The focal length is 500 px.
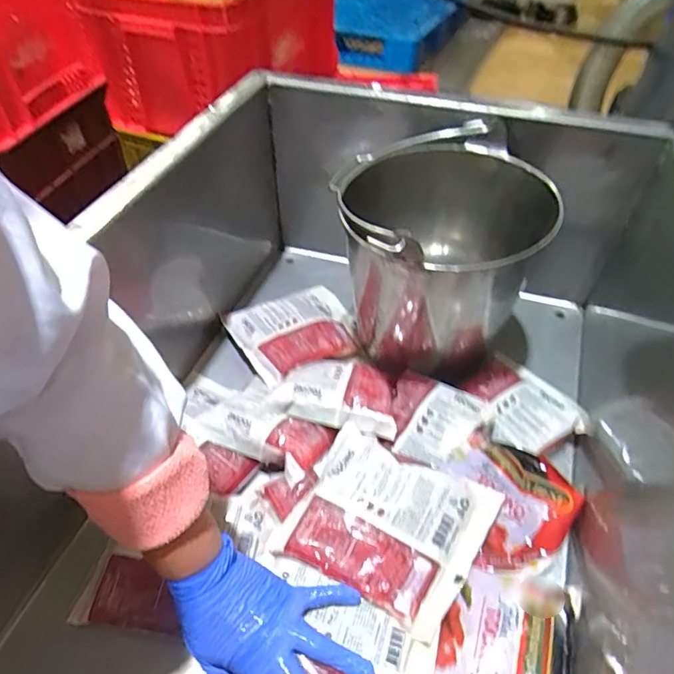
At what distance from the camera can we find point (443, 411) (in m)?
0.52

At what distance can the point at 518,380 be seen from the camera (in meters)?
0.57

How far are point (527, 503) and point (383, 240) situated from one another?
27.8 centimetres

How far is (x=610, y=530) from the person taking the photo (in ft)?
1.44

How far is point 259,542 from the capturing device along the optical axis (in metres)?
0.44

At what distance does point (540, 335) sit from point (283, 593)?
1.614ft

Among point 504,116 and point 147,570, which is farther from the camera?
point 504,116

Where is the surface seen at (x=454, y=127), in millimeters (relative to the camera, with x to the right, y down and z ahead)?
(127, -219, 586)

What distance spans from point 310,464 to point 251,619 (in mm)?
165

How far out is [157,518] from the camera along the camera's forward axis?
0.32 m

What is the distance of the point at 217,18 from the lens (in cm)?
95.4

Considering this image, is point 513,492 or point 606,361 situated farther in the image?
point 606,361

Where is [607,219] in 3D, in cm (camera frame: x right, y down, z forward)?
(32.5, -13.4, 63.7)

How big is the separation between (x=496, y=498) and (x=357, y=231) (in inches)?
11.01

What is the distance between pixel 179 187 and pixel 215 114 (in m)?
0.23

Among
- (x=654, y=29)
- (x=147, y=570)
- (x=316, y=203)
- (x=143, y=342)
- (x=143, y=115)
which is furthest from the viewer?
(x=143, y=115)

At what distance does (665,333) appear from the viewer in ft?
2.12

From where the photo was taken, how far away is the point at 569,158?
60.3cm

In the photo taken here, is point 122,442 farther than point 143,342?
No

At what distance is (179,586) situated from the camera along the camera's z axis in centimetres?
35.2

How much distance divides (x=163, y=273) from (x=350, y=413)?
32.8 centimetres

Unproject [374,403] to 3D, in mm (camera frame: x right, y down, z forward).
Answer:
(40, 75, 529)

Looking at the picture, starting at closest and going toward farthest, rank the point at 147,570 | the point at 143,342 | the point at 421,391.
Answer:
the point at 143,342 < the point at 147,570 < the point at 421,391
